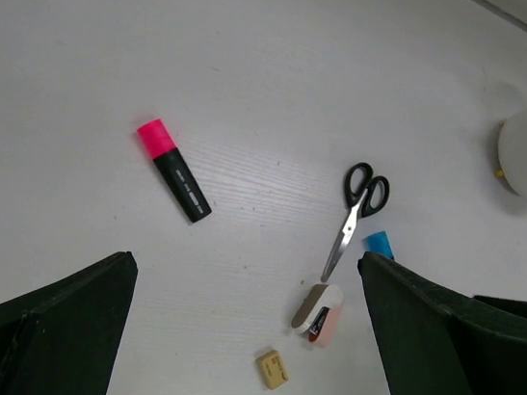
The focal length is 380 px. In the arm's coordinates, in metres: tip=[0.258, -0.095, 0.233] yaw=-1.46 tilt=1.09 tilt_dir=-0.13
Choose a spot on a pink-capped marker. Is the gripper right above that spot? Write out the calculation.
Pink-capped marker: pixel (174, 170)
Where the gripper would land: (159, 268)
Error right in the image ≈ 0.008 m
Error up in the image ≈ 0.093 m
Image right, in the arm's axes = (cos(yaw), sin(yaw)) = (cos(-1.46), sin(-1.46)) = (0.111, -0.994)
Image up, in the arm's axes = (-sin(yaw), cos(yaw)) = (0.994, 0.111)
Move = error right * image right + error up * image up = 0.008 * (0.111, -0.994) + 0.093 * (0.994, 0.111) = (0.093, 0.002) m
Goal = tip + move = (0.258, -0.095) + (0.093, 0.002) = (0.351, -0.093) m
Distance to move = sqrt(0.093^2 + 0.002^2) = 0.093 m
Lined up (within 0.02 m)? 0.093 >= 0.02, so no
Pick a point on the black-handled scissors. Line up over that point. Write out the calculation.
Black-handled scissors: pixel (356, 212)
Where the gripper would land: (159, 268)
Error right in the image ≈ 0.230 m
Error up in the image ≈ 0.067 m
Image right, in the arm's axes = (cos(yaw), sin(yaw)) = (cos(-1.46), sin(-1.46)) = (0.111, -0.994)
Image up, in the arm's axes = (-sin(yaw), cos(yaw)) = (0.994, 0.111)
Move = error right * image right + error up * image up = 0.230 * (0.111, -0.994) + 0.067 * (0.994, 0.111) = (0.092, -0.221) m
Goal = tip + move = (0.258, -0.095) + (0.092, -0.221) = (0.350, -0.316) m
Distance to move = sqrt(0.092^2 + (-0.221)^2) = 0.239 m
Lined up before the move (within 0.02 m)? 0.239 >= 0.02, so no
